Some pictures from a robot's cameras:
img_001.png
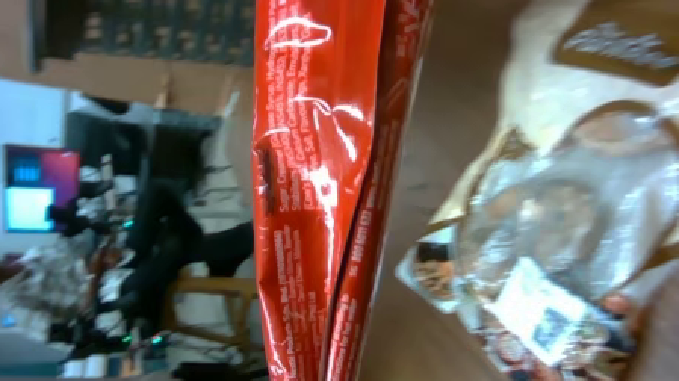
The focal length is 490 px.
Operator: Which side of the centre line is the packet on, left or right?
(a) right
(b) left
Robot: a
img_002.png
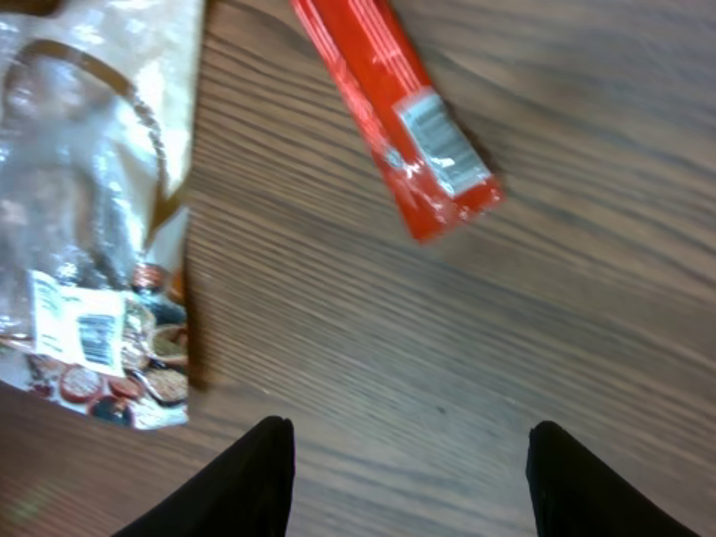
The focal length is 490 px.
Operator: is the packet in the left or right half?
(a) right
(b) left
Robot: b
